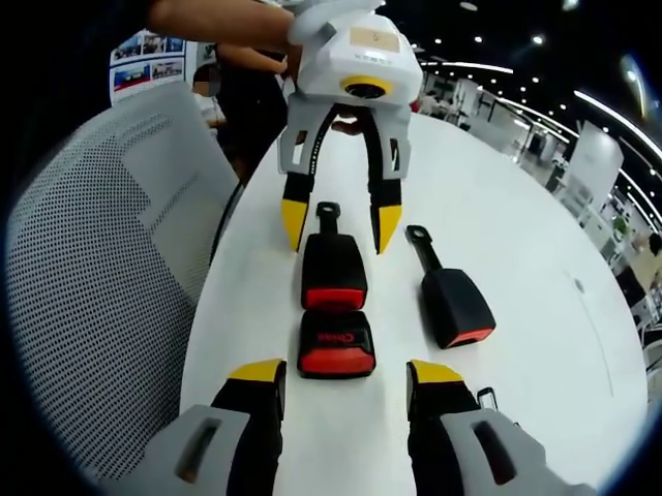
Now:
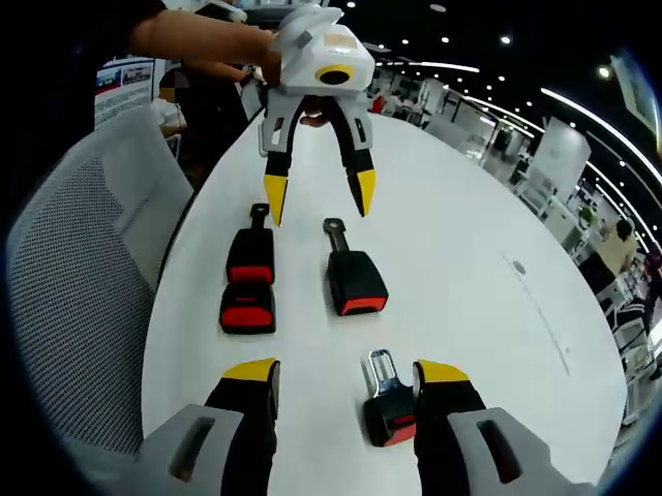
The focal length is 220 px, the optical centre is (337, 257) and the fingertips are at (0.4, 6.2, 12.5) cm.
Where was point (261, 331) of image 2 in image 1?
[353, 375]
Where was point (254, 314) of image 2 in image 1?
[349, 359]
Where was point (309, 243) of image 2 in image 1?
[394, 256]
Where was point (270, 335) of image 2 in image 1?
[362, 378]
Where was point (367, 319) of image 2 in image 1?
[465, 352]
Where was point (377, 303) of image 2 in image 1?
[481, 333]
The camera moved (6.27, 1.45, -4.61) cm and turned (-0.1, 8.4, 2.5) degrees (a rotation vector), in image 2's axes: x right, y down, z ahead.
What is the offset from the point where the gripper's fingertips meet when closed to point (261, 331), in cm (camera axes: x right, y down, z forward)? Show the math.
Same point in image 1: (353, 375)
Lens distortion: too large to triangulate
Estimated depth ≈ 18.2 cm
Right of the camera ≈ -6.9 cm
Down from the camera ≈ 6.7 cm
Offset = (right, down, depth) - fingertips = (-6.9, 6.7, 18.2) - (0.4, 6.2, 12.5) = (-7.3, 0.5, 5.7) cm
Is that point where the fingertips would close? no
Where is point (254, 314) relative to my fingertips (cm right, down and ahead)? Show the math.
Same point in image 1: (349, 359)
Lens distortion: too large to triangulate
Estimated depth ≈ 17.4 cm
Right of the camera ≈ -7.1 cm
Down from the camera ≈ 4.9 cm
Offset = (right, down, depth) - fingertips = (-7.1, 4.9, 17.4) - (0.4, 6.2, 12.5) = (-7.5, -1.3, 4.9) cm
Is that point where the fingertips would close? no
